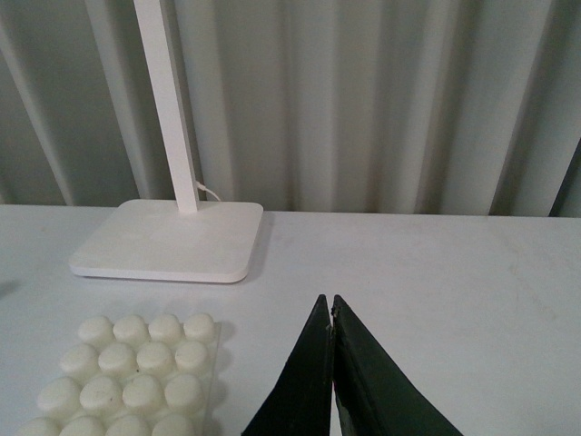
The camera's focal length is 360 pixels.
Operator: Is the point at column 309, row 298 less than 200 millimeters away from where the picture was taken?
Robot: No
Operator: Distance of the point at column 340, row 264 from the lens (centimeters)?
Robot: Somewhere near 43 centimeters.
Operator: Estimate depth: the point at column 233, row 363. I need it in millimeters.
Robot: Roughly 311 millimeters from the viewpoint.
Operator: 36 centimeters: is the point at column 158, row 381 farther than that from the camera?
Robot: No
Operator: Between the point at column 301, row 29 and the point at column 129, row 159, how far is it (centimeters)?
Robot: 33 centimeters
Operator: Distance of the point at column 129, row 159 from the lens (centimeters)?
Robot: Around 57 centimeters.
